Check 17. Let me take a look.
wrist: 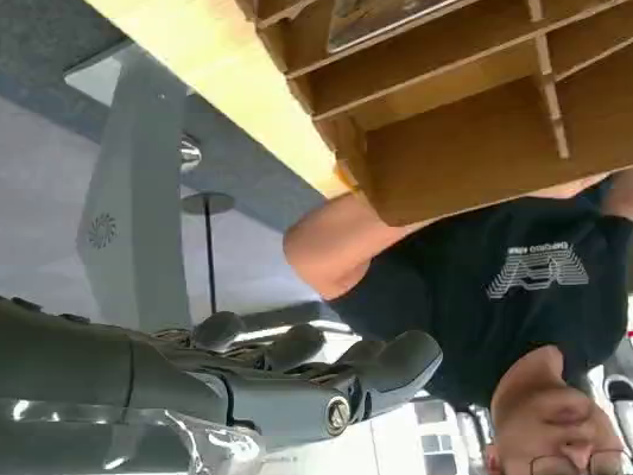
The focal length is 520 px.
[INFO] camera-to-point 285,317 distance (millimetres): 5439
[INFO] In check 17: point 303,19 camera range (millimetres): 225
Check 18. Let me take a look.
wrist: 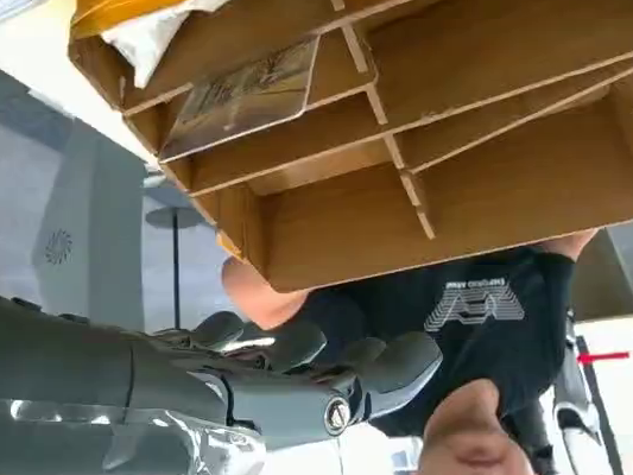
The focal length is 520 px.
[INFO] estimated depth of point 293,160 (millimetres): 231
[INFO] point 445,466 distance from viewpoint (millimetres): 746
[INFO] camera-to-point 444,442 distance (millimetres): 768
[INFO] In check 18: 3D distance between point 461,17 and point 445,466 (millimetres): 682
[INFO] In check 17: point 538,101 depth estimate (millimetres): 277
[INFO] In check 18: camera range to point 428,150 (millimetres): 234
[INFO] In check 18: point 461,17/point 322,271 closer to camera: point 461,17
